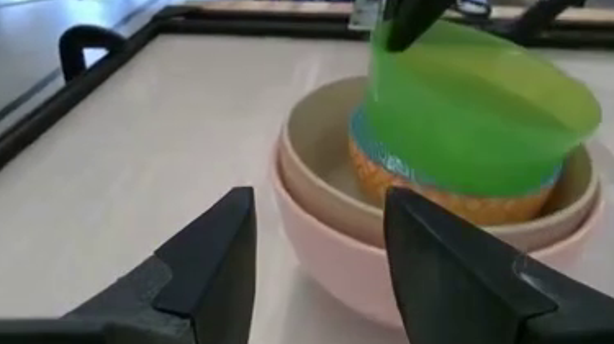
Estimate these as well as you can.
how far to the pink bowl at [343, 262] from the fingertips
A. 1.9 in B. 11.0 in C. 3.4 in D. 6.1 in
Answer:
D
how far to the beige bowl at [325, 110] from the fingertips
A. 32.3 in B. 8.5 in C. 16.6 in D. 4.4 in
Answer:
B
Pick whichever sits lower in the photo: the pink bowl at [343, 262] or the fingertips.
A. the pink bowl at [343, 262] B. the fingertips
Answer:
A
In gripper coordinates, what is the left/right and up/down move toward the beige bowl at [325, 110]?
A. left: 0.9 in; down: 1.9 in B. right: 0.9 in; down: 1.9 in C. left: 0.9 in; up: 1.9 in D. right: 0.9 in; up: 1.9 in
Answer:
B
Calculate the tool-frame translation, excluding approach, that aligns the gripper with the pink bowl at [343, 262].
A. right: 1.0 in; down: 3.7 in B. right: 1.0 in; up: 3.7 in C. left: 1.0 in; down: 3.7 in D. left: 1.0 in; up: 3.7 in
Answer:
A
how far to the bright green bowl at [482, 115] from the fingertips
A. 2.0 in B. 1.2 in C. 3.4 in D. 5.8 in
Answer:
D
